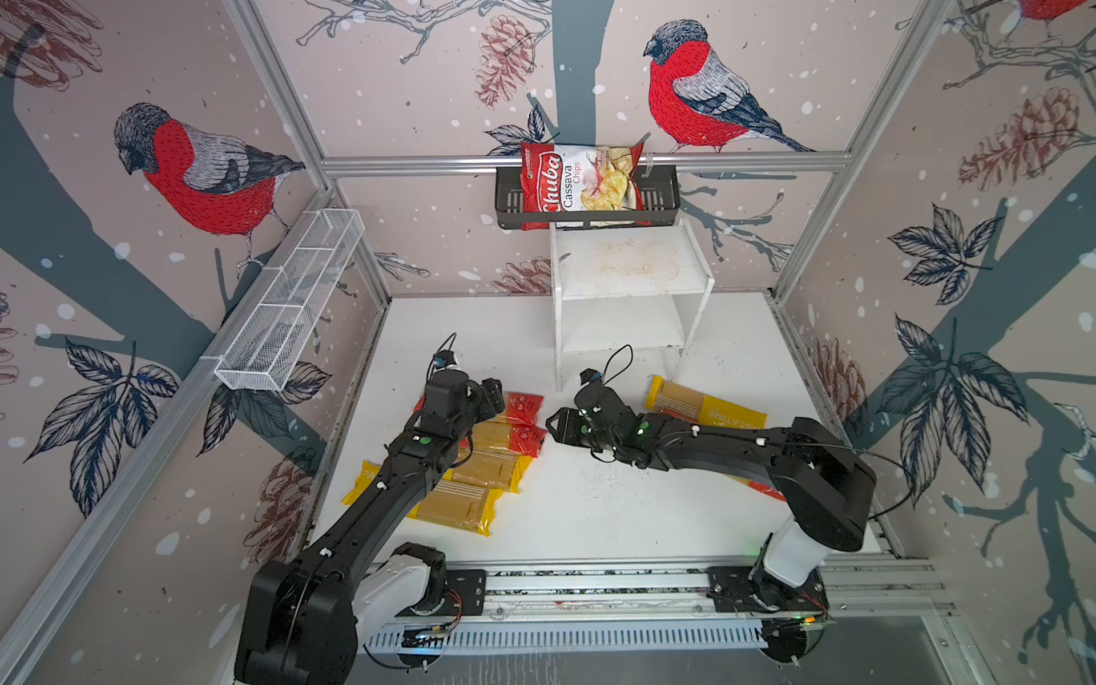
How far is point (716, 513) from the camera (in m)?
0.85
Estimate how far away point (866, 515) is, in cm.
46.0
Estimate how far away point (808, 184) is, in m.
1.01
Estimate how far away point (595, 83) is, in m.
0.86
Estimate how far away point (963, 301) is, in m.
0.69
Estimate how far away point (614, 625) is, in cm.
71.9
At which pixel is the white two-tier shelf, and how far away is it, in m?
(616, 291), 0.778 m
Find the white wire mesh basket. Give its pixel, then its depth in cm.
(260, 354), 71.0 cm
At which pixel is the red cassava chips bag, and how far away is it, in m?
(552, 177), 0.881 m
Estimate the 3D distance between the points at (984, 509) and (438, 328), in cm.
118.5
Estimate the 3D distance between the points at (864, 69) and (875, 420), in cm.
72.3
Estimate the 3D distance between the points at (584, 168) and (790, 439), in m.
0.65
